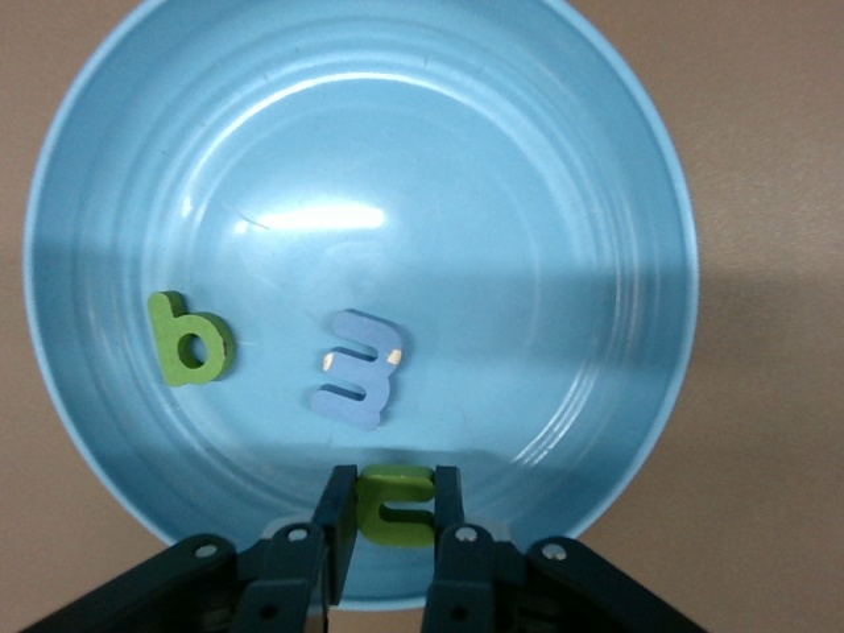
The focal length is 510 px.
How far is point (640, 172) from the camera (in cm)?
14.5
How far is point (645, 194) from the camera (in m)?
0.147
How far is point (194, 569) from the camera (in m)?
0.103
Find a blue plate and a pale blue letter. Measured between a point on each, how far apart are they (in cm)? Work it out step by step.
Blue plate: at (462, 158), depth: about 16.3 cm
Pale blue letter: at (358, 371), depth: about 16.8 cm
Gap in the image plane: about 7.6 cm
Depth gap = 16.8 - 16.3 = 0.5 cm
Distance = sqrt(gap in the image plane^2 + depth gap^2) = sqrt(7.6^2 + 0.5^2) = 7.6 cm
